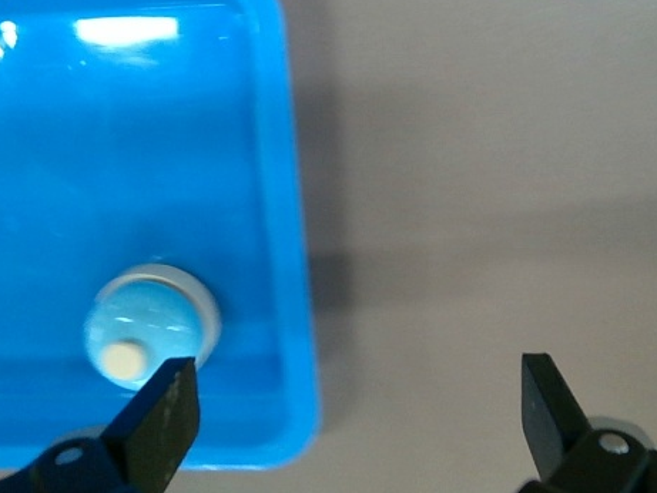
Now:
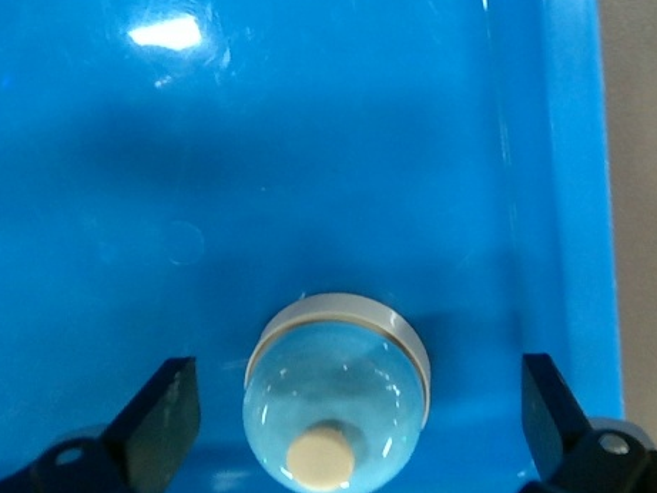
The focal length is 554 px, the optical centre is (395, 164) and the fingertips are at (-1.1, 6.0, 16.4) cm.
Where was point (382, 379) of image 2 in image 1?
[171, 316]
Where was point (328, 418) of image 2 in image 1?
[131, 337]
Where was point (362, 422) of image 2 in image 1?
[152, 341]
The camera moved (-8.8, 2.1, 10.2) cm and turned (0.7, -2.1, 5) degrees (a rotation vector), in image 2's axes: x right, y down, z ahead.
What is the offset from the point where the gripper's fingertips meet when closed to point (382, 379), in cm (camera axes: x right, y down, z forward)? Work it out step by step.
Match in image 1: (171, 316)
Lens distortion: small
Without the rotation = (171, 316) rotated by (-0.7, 2.1, -5) degrees = (208, 339)
Disparity in x = 208 - 382 = -174 px
Pixels from centre = 208 - 395 = -187 px
Depth = (focal length * move right - pixels from centre * move ahead) / disparity = (554 * (-8.8) - (-187) * 10.2) / (-174) = (-4875.2 - (-1907.4)) / (-174) = -2967.8 / (-174) = 17.1 cm
Right of the camera = (x - centre x) * depth / focal length = (382 - 395) * 17.1 / 554 = -0.4 cm
Down from the camera = (y - centre y) * depth / focal length = (379 - 164) * 17.1 / 554 = 6.6 cm
From the fingertips = (right, down, depth) - fingertips = (-0.4, 6.6, 17.1) - (-1.1, 6.0, 16.4) = (0.7, 0.6, 0.7) cm
Would closing now pinch that exact spot? maybe
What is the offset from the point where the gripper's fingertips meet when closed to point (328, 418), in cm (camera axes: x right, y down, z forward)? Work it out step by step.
Match in image 1: (131, 337)
Lens distortion: small
Without the rotation = (131, 337) rotated by (-0.7, 2.1, -5) degrees = (171, 363)
Disparity in x = 171 - 328 = -157 px
Pixels from centre = 171 - 395 = -224 px
Depth = (focal length * move right - pixels from centre * move ahead) / disparity = (554 * (-8.8) - (-224) * 10.2) / (-157) = (-4875.2 - (-2284.8)) / (-157) = -2590.4 / (-157) = 16.5 cm
Right of the camera = (x - centre x) * depth / focal length = (328 - 395) * 16.5 / 554 = -2.0 cm
Down from the camera = (y - centre y) * depth / focal length = (418 - 164) * 16.5 / 554 = 7.6 cm
From the fingertips = (right, down, depth) - fingertips = (-2.0, 7.6, 16.5) - (-1.1, 6.0, 16.4) = (-0.9, 1.6, 0.1) cm
Would closing now pinch that exact spot? maybe
